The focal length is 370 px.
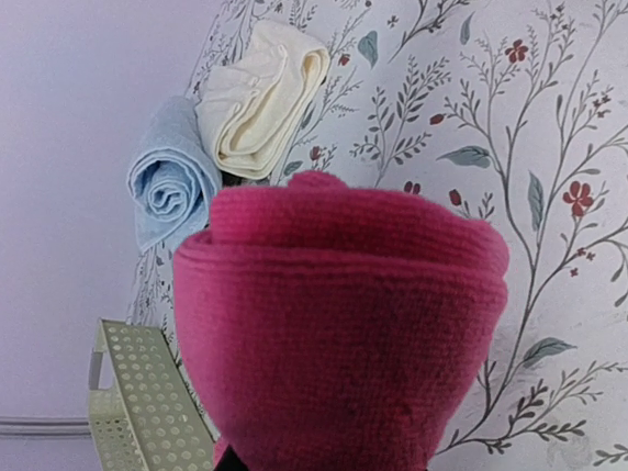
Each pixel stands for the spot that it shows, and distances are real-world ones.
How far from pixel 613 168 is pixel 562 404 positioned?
10.9 centimetres

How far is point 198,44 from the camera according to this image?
48.7 cm

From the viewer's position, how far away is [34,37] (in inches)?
13.48

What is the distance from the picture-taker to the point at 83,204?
0.475 m

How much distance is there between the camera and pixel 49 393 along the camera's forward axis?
0.525 m

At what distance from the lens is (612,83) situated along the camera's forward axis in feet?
0.422

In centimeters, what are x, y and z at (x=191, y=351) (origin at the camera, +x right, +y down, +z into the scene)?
(-2.3, 2.2, 6.5)

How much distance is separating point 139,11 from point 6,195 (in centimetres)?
31.7

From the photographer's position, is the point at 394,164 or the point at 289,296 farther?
the point at 394,164

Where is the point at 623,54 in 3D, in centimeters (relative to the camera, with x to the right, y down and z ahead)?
(15.0, -8.6, 12.3)

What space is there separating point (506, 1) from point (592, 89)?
0.079m

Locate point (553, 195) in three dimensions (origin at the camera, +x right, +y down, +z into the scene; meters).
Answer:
(0.112, -0.018, 0.150)

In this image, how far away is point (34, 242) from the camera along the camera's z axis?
442 mm

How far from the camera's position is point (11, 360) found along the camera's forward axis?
0.463 meters

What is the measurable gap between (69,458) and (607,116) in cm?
83.8

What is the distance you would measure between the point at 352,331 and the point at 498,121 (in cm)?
16.6

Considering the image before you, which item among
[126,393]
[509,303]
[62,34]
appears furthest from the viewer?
[62,34]

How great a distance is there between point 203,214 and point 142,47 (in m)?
0.330

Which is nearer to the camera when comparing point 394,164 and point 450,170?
point 450,170

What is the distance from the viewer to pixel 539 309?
0.491 ft

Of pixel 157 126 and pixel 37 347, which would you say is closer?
pixel 157 126

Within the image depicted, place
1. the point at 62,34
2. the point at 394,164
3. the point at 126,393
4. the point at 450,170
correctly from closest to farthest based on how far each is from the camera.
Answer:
the point at 450,170 → the point at 394,164 → the point at 126,393 → the point at 62,34

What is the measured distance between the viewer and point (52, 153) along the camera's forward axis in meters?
0.419
